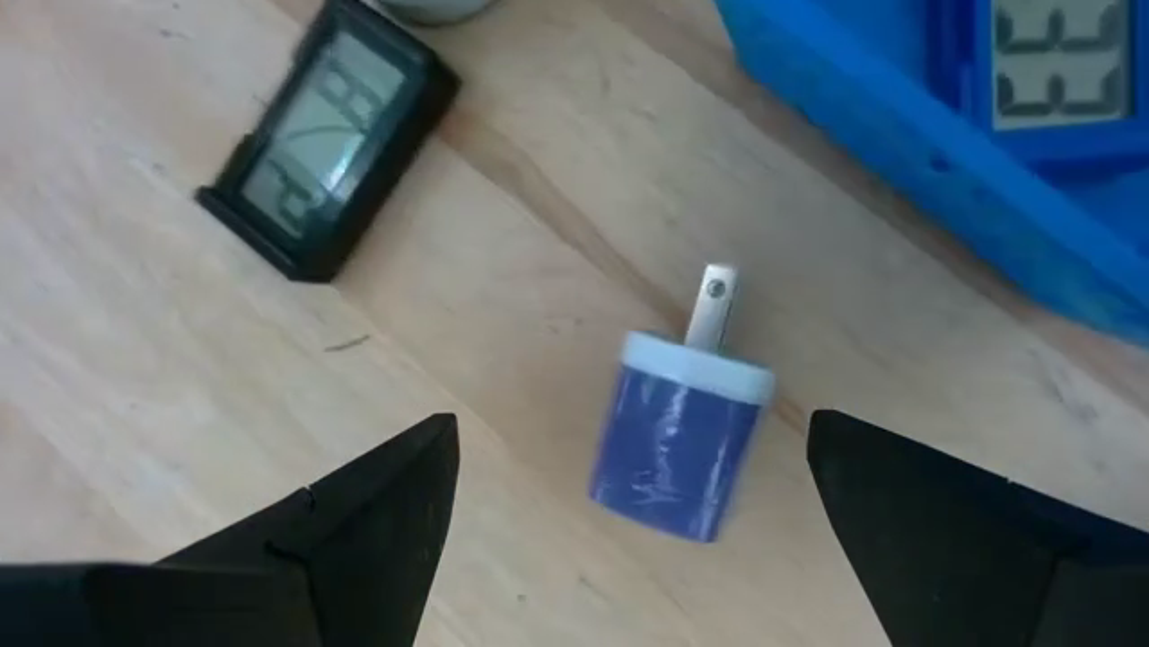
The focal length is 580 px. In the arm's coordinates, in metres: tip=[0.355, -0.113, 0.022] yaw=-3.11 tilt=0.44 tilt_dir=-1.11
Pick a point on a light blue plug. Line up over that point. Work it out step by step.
Light blue plug: at (683, 432)
Going straight down, the gripper lands at: (632, 430)
Gap right in the image ≈ 0.009 m
Gap up in the image ≈ 0.001 m
Image right, in the arm's axes = (cos(yaw), sin(yaw)) = (cos(-3.11), sin(-3.11)) = (-1.000, -0.032)
Image up, in the arm's axes = (-sin(yaw), cos(yaw)) = (0.032, -1.000)
Move = gap right × image right + gap up × image up = 0.009 × (-1.000, -0.032) + 0.001 × (0.032, -1.000) = (-0.009, -0.001) m
Goal = tip + move = (0.355, -0.113) + (-0.009, -0.001) = (0.346, -0.114) m
Distance to move = √((-0.009)² + (-0.001)²) = 0.009 m
Lined up before moving (within 0.02 m)? 0.009 < 0.02, so yes
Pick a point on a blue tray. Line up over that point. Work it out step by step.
Blue tray: at (916, 124)
Going straight down, the gripper lands at: (632, 430)
Gap right in the image ≈ 0.039 m
Gap up in the image ≈ 0.043 m
Image right, in the arm's axes = (cos(yaw), sin(yaw)) = (cos(-3.11), sin(-3.11)) = (-1.000, -0.032)
Image up, in the arm's axes = (-sin(yaw), cos(yaw)) = (0.032, -1.000)
Move = gap right × image right + gap up × image up = 0.039 × (-1.000, -0.032) + 0.043 × (0.032, -1.000) = (-0.038, -0.044) m
Goal = tip + move = (0.355, -0.113) + (-0.038, -0.044) = (0.317, -0.157) m
Distance to move = √((-0.038)² + (-0.044)²) = 0.058 m
Lined up before moving (within 0.02 m)? 0.058 ≥ 0.02, so no
